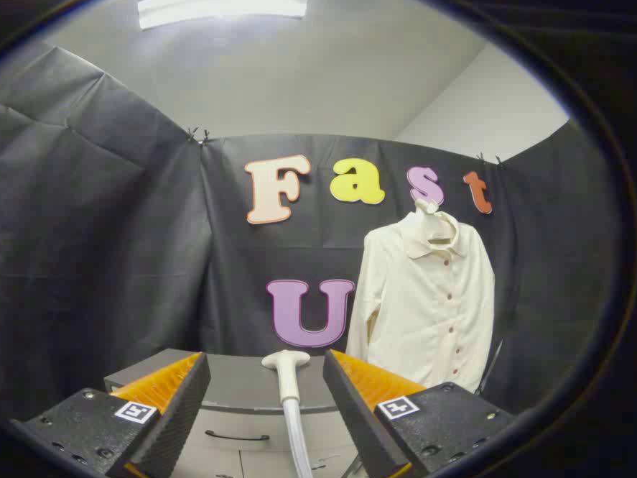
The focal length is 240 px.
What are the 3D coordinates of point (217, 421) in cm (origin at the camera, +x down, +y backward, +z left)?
(31.5, -22.3, 13.2)

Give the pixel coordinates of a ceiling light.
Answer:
(222, 4)

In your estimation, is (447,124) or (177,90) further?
(447,124)

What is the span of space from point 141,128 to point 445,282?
3.382 feet

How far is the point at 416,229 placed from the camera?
0.562 m

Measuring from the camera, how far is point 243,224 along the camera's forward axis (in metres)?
0.858

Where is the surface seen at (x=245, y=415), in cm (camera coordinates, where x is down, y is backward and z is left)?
(31.4, -25.1, 9.4)

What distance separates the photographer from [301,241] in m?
0.864

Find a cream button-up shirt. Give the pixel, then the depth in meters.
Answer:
[426, 302], 0.503 meters

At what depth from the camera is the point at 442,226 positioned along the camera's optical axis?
609 mm

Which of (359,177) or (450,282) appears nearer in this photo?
(450,282)

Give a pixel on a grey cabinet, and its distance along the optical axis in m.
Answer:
(237, 425), 0.224 m

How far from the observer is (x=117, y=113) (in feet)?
1.319

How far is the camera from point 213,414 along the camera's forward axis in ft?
0.783

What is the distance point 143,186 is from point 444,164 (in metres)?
1.366

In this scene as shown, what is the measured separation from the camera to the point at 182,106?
5.738 ft

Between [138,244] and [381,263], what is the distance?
25.50 inches

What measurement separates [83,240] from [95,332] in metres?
0.261

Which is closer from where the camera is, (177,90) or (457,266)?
(457,266)

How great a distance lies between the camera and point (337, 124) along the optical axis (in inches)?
98.28
